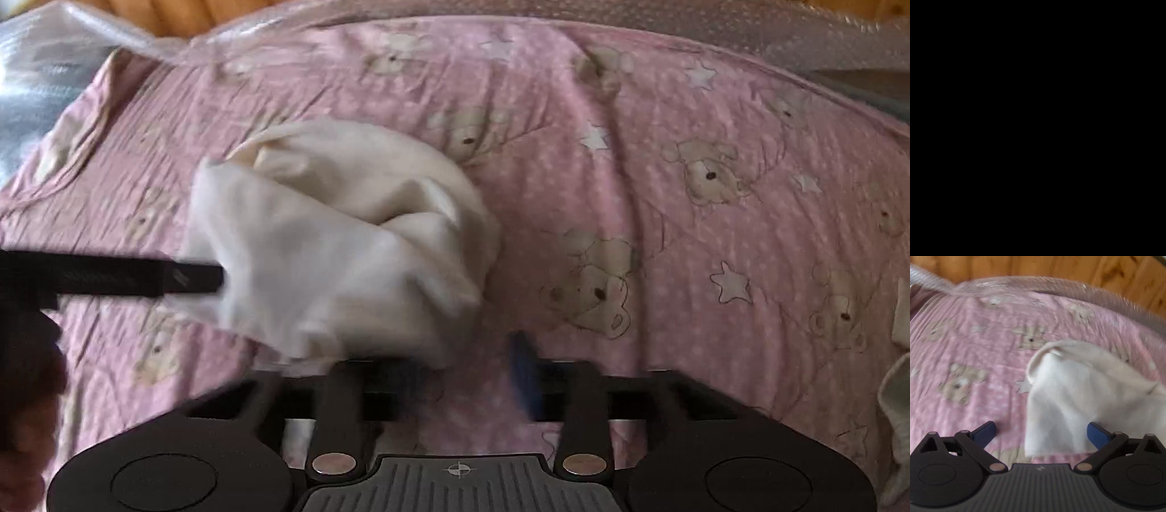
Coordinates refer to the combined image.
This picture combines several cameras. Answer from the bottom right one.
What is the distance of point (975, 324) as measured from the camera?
8.29 inches

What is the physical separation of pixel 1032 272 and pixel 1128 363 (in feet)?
0.859

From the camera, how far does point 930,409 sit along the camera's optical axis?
138 mm

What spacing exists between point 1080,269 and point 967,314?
0.790 ft

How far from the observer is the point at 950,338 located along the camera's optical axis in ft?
0.626

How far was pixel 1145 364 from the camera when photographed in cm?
23.1

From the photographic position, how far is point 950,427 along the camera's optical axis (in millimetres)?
134

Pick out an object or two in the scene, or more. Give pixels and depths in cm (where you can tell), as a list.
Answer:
- pink teddy-bear bedsheet (962, 354): 17.9 cm
- crumpled cream garment (1090, 394)

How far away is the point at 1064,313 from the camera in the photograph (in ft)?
0.836

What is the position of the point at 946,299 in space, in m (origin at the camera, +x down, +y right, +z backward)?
(-0.189, -0.205, -0.238)

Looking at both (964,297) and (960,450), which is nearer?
(960,450)

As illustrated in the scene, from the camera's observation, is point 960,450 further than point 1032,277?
No

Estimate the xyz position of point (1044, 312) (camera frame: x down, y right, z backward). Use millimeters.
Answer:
(-133, 12, -247)

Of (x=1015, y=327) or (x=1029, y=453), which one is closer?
(x=1029, y=453)

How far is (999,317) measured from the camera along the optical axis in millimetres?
224

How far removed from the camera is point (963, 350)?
0.599 ft

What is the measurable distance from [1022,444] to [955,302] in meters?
0.298

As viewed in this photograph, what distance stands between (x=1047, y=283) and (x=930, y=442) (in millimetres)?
323
